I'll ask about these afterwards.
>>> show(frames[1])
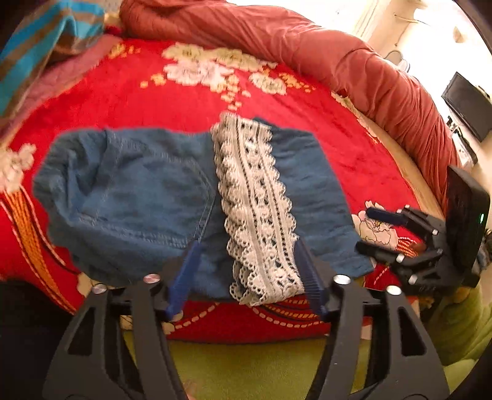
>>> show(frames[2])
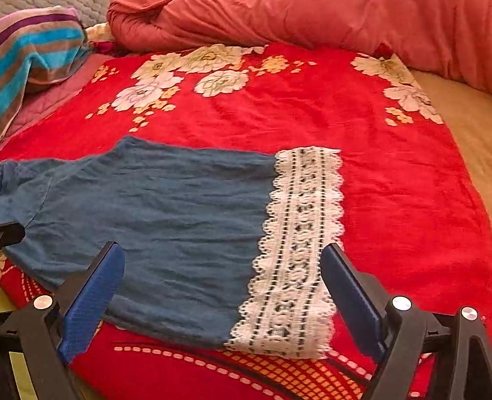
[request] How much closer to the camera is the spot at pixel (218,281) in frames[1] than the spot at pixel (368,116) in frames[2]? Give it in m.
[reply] 0.206 m
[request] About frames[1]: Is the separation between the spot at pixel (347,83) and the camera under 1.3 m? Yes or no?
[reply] yes
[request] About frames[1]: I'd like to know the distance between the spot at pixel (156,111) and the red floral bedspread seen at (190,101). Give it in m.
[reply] 0.063 m
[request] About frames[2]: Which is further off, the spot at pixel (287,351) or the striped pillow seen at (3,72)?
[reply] the striped pillow seen at (3,72)
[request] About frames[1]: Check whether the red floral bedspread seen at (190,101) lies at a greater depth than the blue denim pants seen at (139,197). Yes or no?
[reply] yes
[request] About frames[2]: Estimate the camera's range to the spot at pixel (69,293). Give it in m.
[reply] 0.072 m
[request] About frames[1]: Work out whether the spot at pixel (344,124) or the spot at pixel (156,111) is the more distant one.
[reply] the spot at pixel (344,124)
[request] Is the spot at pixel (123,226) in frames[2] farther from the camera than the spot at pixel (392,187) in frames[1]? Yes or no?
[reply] no
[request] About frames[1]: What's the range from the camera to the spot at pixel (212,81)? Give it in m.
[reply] 0.339 m
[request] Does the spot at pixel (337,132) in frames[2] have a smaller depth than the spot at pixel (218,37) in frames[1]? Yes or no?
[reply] yes
